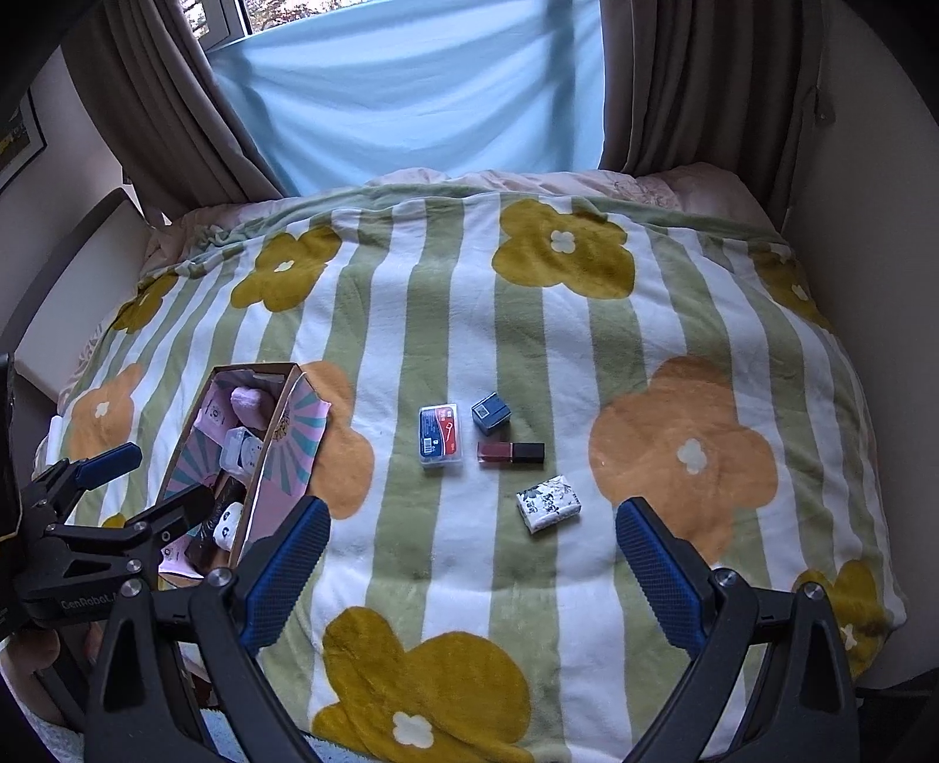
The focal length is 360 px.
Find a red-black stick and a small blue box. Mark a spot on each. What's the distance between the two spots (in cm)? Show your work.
Red-black stick: at (511, 453), depth: about 41.8 cm
Small blue box: at (492, 412), depth: about 43.0 cm
Difference across the image: about 5.3 cm
Depth difference = 43.0 - 41.8 = 1.2 cm
Total distance = sqrt(difference across the image^2 + depth difference^2) = sqrt(5.3^2 + 1.2^2) = 5.4 cm
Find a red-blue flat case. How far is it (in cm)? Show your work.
Pixel: (439, 436)
Opposite edges: (435, 405), (441, 465)
Size in the image = sqrt((441 - 435)^2 + (465 - 405)^2) = 60 px
Physical size: about 7.6 cm
Depth = focal length * physical size / size in the image = 360 * 7.6 / 60 = 45.6 cm
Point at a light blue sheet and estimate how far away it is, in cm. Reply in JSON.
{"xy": [411, 100], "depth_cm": 71.7}
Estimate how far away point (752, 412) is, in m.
0.382
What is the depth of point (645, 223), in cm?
57.3
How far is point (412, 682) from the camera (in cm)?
27.0
